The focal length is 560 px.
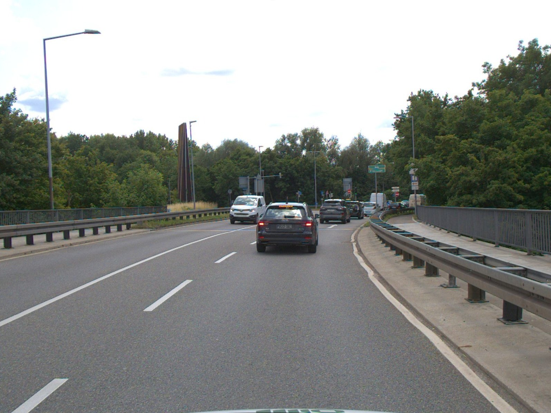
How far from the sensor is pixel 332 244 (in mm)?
19828

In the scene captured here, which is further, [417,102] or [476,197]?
[417,102]

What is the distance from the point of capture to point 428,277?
1017cm

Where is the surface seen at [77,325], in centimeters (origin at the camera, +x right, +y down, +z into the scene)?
(-241, 138, 675)

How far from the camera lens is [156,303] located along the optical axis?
8.29 m

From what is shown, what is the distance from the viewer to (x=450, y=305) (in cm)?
764

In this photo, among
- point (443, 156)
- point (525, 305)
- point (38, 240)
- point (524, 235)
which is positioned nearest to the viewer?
point (525, 305)

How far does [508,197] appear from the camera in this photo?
37051 mm

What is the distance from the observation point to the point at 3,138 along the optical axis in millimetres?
24551

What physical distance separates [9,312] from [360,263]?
8.24 meters

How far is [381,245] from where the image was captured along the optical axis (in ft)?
56.3

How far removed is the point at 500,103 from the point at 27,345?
4493 cm

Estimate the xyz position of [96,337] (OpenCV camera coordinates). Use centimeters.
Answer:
(-200, 140, 621)

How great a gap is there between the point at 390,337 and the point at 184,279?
17.4 feet

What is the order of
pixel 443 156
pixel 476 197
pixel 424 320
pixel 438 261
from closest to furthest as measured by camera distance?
1. pixel 424 320
2. pixel 438 261
3. pixel 476 197
4. pixel 443 156

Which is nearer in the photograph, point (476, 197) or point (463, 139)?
point (476, 197)

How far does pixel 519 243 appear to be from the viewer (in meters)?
13.4

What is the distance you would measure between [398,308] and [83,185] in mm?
34743

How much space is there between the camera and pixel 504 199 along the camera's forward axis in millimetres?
35906

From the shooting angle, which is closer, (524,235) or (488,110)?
(524,235)

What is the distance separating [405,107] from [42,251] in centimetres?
4349

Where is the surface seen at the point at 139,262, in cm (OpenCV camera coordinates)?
(-330, 131, 1353)

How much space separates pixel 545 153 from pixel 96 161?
102 feet
